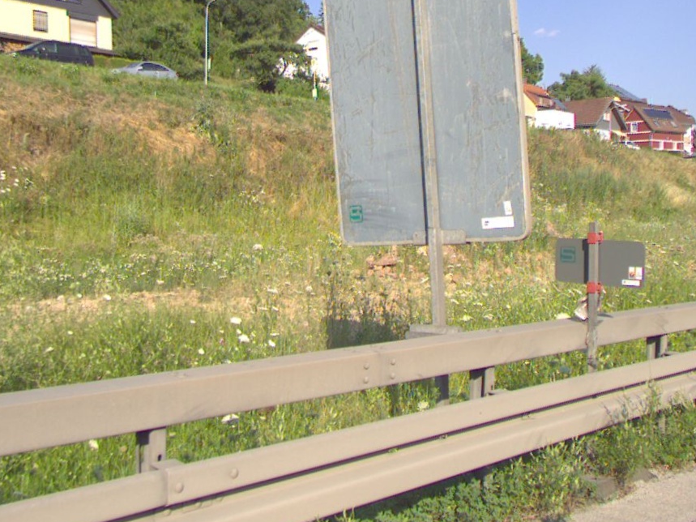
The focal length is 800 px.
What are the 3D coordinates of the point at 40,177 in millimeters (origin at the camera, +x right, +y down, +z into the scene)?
(-7619, -1966, 19320)

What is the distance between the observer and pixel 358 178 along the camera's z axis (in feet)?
16.0

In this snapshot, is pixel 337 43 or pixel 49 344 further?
pixel 49 344

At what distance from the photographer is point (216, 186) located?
23950 mm

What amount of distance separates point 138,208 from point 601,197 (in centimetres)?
2622

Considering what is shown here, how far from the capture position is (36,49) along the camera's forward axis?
30666 mm

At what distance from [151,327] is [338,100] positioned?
8.46ft

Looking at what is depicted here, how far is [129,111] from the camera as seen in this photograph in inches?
1045

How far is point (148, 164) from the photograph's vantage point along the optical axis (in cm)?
2302

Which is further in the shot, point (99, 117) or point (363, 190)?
point (99, 117)

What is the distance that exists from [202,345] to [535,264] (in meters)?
14.0

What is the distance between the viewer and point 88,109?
2565cm

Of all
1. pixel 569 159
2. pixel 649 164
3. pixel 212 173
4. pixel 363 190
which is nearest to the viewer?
pixel 363 190

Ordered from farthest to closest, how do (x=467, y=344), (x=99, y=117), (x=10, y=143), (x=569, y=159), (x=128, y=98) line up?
(x=569, y=159) → (x=128, y=98) → (x=99, y=117) → (x=10, y=143) → (x=467, y=344)

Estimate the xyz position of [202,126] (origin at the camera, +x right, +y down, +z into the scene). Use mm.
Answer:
(-5147, -4540, 27908)

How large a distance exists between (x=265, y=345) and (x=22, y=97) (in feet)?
65.4

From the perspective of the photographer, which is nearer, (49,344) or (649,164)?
(49,344)

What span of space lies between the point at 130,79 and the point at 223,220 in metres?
12.1

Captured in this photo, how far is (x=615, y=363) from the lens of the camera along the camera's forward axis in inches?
357

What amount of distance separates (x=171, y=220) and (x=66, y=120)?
5309 millimetres

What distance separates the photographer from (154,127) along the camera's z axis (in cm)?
2635

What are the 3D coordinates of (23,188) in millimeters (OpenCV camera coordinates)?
(-8191, -1753, 19648)

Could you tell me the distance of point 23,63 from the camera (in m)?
26.9
